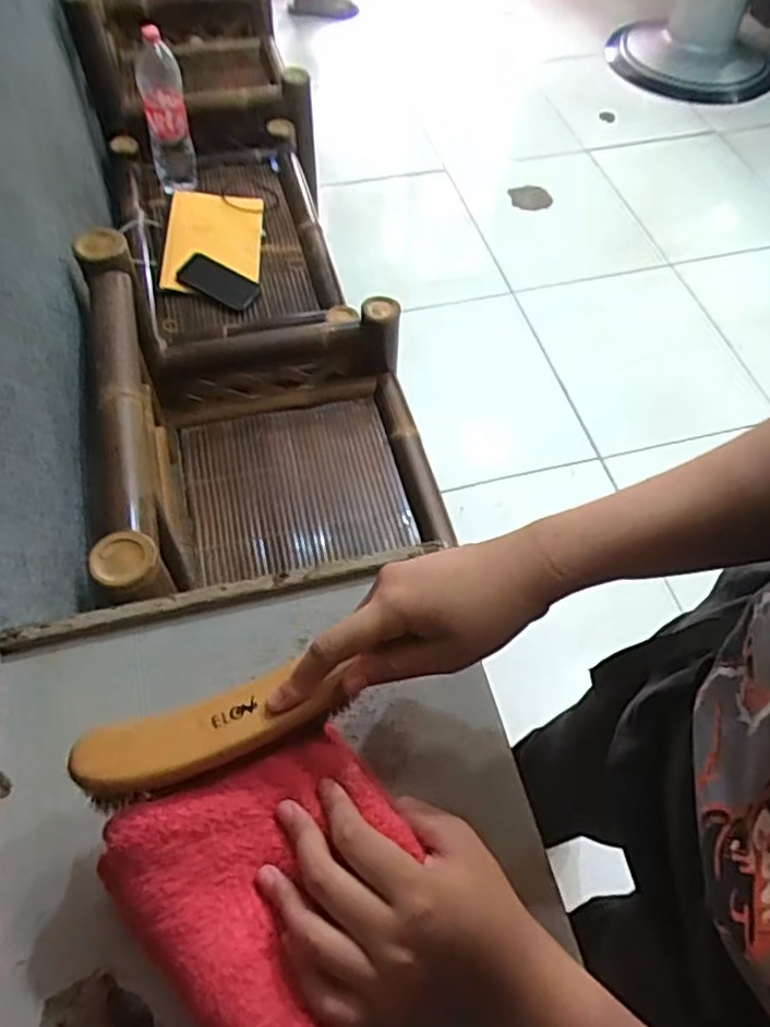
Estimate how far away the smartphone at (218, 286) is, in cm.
138.4
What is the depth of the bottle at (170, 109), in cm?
138.2
